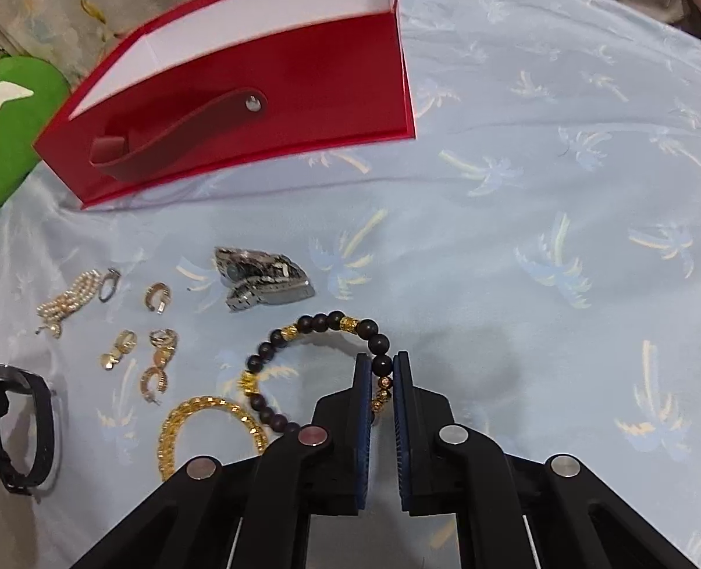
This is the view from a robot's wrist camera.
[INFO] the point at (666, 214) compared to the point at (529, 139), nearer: point at (666, 214)
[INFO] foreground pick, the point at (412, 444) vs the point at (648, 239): point at (412, 444)
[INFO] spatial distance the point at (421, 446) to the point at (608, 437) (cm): 10.1
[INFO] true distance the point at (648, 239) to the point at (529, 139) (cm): 10.4
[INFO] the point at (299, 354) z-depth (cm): 16.1
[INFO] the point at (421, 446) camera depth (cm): 7.1
